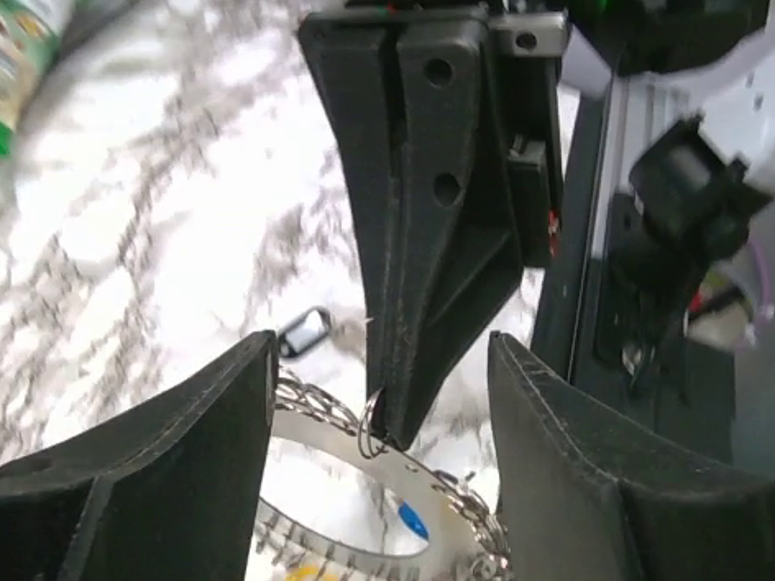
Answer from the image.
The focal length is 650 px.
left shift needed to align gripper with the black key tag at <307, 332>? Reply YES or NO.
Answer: YES
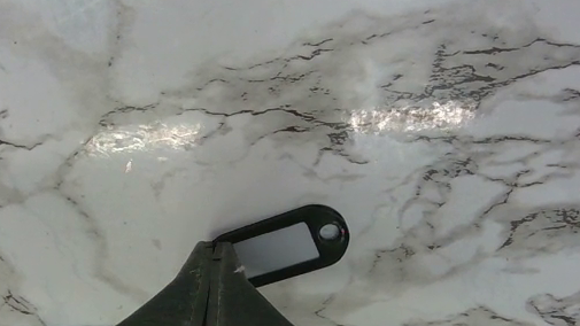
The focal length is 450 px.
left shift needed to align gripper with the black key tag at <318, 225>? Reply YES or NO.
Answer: NO
